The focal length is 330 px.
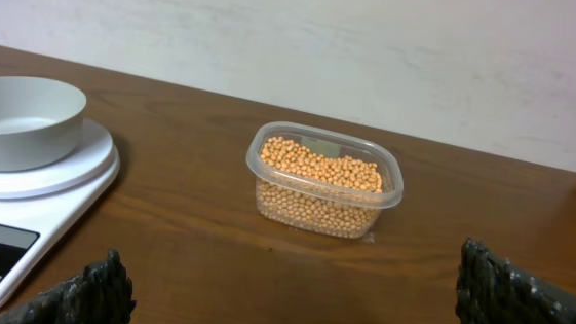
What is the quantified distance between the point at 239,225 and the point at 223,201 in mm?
42

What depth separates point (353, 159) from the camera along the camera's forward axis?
0.397 metres

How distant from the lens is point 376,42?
56.1 centimetres

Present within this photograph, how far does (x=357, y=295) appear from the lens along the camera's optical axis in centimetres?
30.2

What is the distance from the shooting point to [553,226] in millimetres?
463

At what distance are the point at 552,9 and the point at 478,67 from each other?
12.4 centimetres

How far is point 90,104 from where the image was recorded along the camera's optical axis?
50.0 cm

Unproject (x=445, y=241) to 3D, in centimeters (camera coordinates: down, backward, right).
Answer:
(9.3, -39.1, 18.5)

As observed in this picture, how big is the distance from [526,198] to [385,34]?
0.343 m

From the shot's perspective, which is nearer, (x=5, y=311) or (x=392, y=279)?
(x=5, y=311)

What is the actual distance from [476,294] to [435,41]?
563mm

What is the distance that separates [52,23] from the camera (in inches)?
22.68

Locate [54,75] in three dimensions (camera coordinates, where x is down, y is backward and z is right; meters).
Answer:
(-0.146, -0.556, -0.394)

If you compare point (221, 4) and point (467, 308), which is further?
point (221, 4)

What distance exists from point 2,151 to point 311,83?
454 millimetres

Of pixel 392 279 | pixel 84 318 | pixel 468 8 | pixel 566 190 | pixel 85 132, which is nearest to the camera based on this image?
pixel 84 318

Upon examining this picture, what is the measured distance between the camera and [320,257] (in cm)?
33.1

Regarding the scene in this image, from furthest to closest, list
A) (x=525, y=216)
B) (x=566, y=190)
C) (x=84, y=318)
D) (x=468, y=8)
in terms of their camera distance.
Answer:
(x=566, y=190) → (x=468, y=8) → (x=525, y=216) → (x=84, y=318)

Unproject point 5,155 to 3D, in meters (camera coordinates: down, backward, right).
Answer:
(-0.005, -0.269, -0.232)

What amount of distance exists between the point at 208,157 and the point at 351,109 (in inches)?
11.94

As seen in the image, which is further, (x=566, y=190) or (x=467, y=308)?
(x=566, y=190)

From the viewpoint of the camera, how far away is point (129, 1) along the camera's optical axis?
1.804 feet

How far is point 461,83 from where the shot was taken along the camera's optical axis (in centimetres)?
58.6
